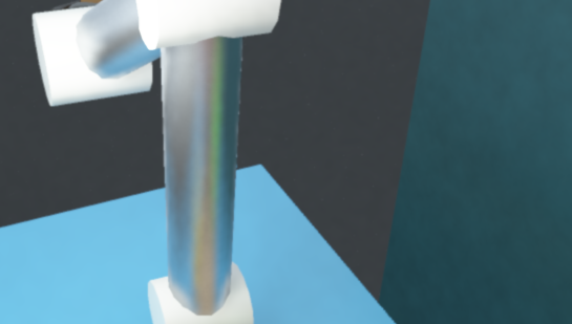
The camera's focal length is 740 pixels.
1. For this image, determine the depth of the spot at 174,149. (in inches) Round it. Write numbers in words.
twenty-five inches
2. Estimate the distance between the camera and the spot at 169,74. (in inches) Round it. Write numbers in words.
twenty-three inches
3. From the camera, how far is the spot at 17,156 (inches)? Round it. Write numbers in words.
one hundred two inches
4. need distance the spot at 251,112 to the spot at 217,178
(in inches) Round it. Write numbers in words.
ninety inches
5. What distance separates the spot at 210,114 from the camera (inches)? Round it. Write numbers in words.
twenty-four inches
6. The spot at 251,112 vs the spot at 265,173, which is nearer the lens?
the spot at 265,173
7. Estimate the camera's range to the spot at 217,178. (in inches) Round it. Write numbers in words.
twenty-five inches
